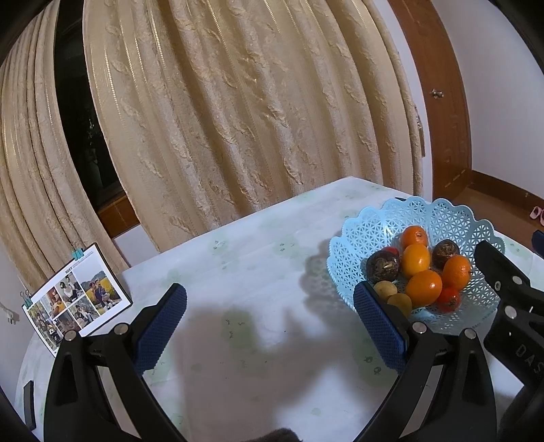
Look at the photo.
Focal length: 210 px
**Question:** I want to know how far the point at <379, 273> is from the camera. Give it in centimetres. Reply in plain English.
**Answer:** From where the picture was taken, the point at <379, 273> is about 20.0 centimetres away.

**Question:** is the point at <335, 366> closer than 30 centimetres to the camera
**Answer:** yes

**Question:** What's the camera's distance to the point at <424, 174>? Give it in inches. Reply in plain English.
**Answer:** Seen from the camera, the point at <424, 174> lies at a depth of 42.2 inches.

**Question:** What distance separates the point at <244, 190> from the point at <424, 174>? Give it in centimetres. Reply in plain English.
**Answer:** The segment joining the point at <244, 190> and the point at <424, 174> has a length of 121.3 centimetres.

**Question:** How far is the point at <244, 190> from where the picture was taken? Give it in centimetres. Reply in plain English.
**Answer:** Measured from the camera, the point at <244, 190> is 60.5 centimetres away.

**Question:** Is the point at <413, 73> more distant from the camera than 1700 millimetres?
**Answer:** no

